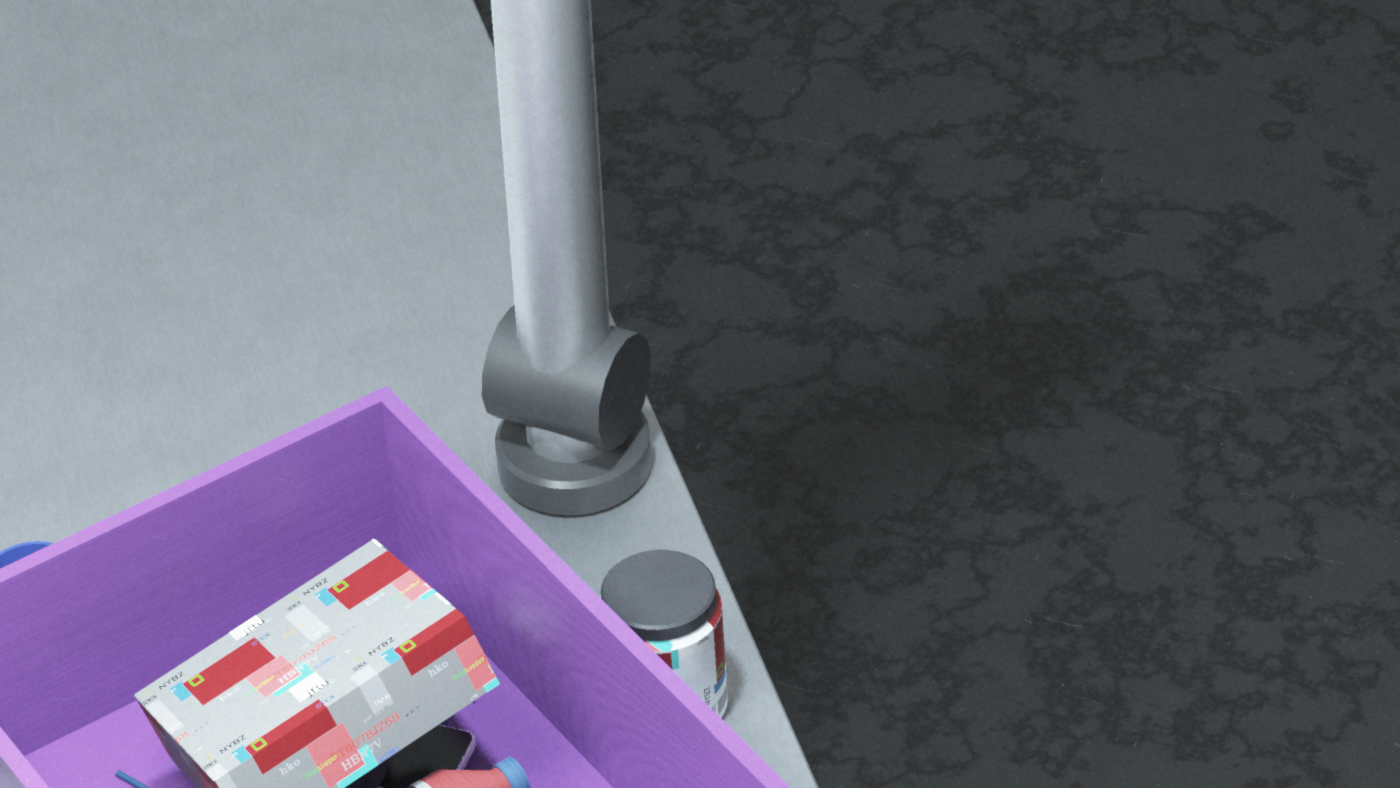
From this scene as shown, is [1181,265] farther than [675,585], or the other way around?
[1181,265]

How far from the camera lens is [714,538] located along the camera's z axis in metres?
4.36

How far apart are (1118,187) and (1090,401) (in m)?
0.37

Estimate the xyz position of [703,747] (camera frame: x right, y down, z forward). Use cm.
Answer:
(0.2, 23.5, 277.8)

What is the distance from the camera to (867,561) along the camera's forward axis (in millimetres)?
4322

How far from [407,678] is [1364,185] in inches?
87.07

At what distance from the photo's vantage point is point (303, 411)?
327.7 cm

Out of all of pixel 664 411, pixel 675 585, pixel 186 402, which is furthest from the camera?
pixel 664 411

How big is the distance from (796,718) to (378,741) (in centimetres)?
139.4

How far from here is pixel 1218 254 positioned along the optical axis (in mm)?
4668

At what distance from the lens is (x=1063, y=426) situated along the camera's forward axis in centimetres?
446.4

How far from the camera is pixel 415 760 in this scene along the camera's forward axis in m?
2.96

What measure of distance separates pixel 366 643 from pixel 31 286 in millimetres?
716

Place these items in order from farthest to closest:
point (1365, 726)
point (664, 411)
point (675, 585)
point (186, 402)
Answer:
point (664, 411) → point (1365, 726) → point (186, 402) → point (675, 585)

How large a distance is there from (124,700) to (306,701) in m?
0.29

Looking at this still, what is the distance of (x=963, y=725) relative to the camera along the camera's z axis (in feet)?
13.58

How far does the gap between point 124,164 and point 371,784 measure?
79.7 cm

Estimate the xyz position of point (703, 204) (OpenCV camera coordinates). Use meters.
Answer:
(0.004, -0.217, 4.780)

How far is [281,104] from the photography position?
357.9cm

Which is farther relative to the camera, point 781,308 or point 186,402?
point 781,308

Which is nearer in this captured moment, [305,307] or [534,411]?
[534,411]

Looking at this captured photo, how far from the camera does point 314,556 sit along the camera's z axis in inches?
120.82

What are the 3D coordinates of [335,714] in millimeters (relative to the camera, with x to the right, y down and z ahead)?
(-243, 213, 2780)
